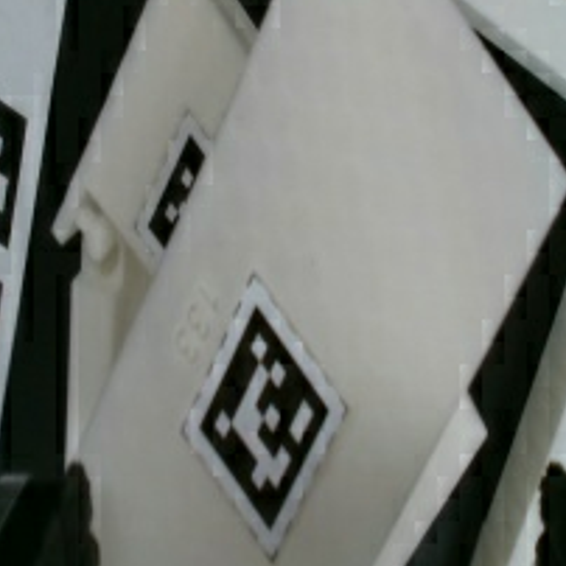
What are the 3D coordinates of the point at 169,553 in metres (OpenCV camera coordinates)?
(-0.024, 0.033, 0.096)

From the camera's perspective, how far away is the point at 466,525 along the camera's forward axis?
29.5 cm

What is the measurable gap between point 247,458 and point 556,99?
24.0 cm

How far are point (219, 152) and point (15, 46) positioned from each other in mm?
220

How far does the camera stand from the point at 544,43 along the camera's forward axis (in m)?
0.219

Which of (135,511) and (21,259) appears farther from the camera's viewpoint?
(21,259)

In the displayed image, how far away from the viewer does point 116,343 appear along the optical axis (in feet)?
0.436

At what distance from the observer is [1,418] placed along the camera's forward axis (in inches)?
11.27

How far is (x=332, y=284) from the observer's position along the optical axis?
3.48 inches

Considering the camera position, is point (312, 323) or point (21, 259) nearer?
point (312, 323)

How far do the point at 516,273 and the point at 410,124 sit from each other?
26 mm

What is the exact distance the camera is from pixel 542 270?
0.267 m

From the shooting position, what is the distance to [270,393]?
9.1 cm

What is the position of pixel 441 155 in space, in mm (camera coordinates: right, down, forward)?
(30, -14, 85)

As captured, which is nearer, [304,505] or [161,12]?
[304,505]

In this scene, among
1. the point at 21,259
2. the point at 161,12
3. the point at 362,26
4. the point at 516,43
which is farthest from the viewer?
the point at 21,259

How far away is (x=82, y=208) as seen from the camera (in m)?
0.125

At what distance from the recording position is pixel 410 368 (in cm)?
8.8

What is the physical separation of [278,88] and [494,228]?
44mm

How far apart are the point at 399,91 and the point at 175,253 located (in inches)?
1.88

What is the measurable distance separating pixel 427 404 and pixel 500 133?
0.106 feet

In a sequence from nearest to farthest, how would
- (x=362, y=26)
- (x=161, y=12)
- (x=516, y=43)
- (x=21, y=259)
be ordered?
(x=362, y=26), (x=161, y=12), (x=516, y=43), (x=21, y=259)

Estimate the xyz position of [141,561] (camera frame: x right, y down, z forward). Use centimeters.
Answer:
(-3.1, 3.4, 9.7)
